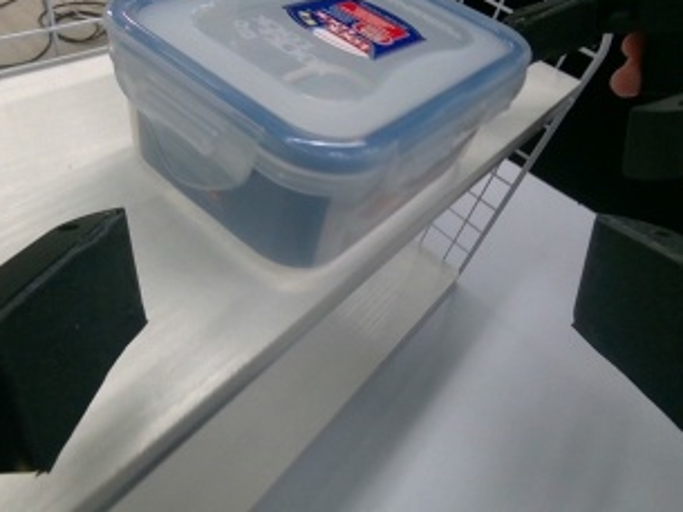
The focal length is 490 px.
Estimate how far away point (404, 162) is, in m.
0.125
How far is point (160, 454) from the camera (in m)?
0.105
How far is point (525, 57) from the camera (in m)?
0.163
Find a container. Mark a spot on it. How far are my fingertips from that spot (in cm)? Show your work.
Where the fingertips would meet: pixel (368, 252), depth ≈ 11.2 cm
Container: pixel (316, 83), depth ≈ 12.4 cm
Forward = object depth − fingertip depth = 12.4 − 11.2 = 1.2 cm
Right of the fingertips ≈ -1.2 cm
Down from the fingertips ≈ -4.3 cm
Distance = √(forward² + right² + down²) = √(1.2² + (-1.2)² + (-4.3)²) = 4.6 cm
